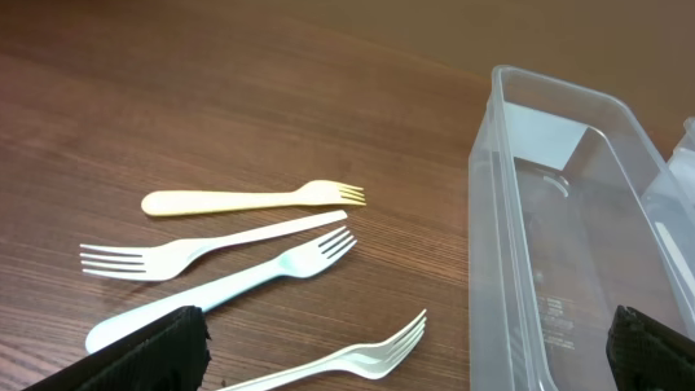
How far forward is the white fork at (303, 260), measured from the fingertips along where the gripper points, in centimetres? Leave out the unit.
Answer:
16.1
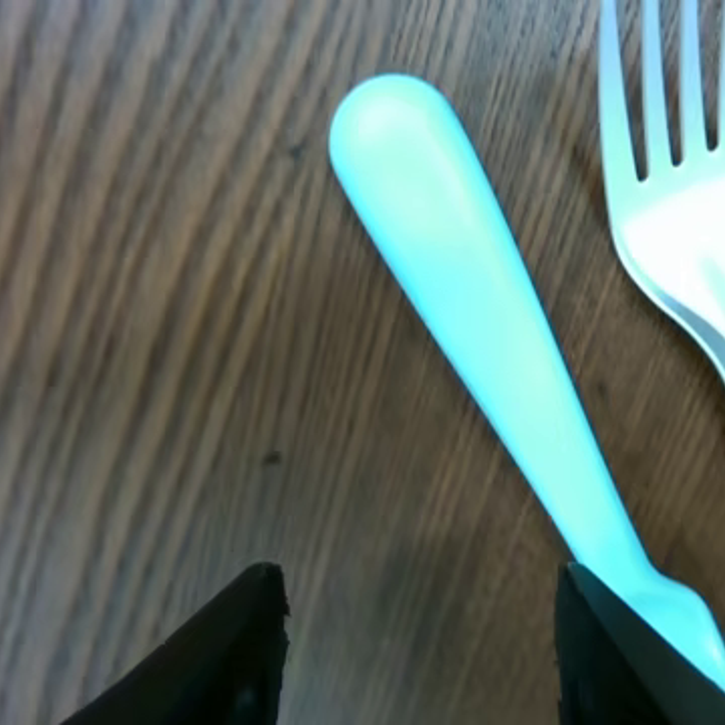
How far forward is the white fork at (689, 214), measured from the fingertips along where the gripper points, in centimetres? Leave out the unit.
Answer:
4.6
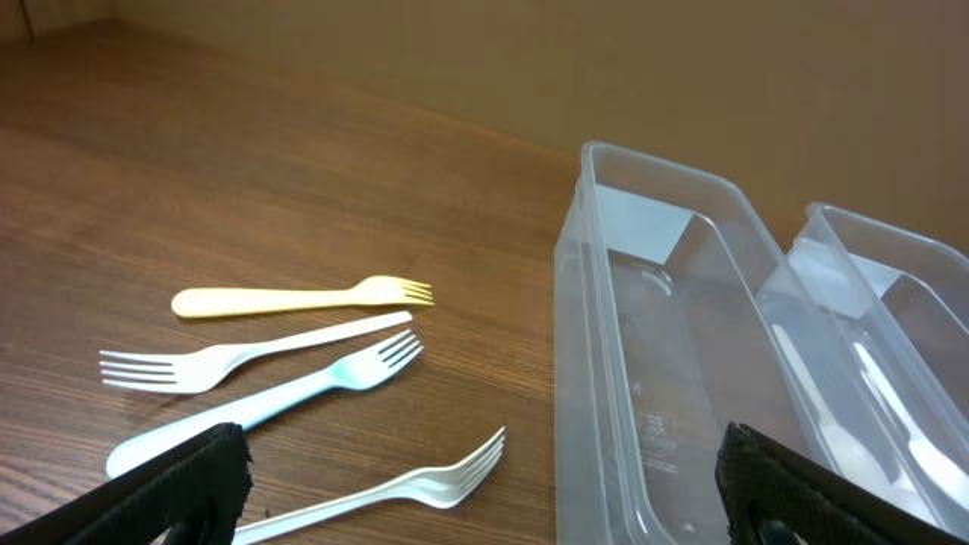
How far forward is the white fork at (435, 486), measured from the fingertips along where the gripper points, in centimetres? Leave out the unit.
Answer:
10.1
